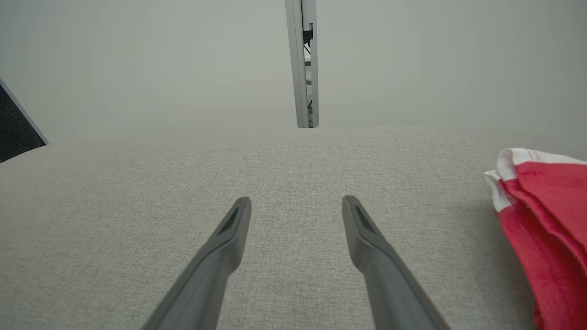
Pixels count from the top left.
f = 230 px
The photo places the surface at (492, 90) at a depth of 55.3 cm.
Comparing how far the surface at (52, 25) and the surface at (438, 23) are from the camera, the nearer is the surface at (438, 23).
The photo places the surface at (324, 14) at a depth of 52.6 cm.
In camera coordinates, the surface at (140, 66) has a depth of 63.2 cm.
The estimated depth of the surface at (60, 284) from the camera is 17.6 cm.
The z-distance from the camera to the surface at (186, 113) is 70.4 cm.
